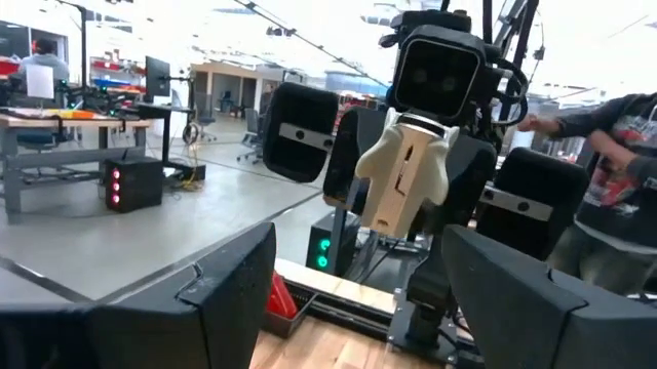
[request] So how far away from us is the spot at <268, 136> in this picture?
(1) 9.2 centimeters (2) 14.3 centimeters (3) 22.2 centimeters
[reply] (3)
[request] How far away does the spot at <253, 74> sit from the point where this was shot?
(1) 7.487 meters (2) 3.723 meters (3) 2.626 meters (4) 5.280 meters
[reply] (4)
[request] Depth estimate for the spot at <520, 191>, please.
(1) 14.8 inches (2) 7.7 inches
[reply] (2)
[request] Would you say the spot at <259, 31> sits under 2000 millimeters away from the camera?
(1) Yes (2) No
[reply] (2)
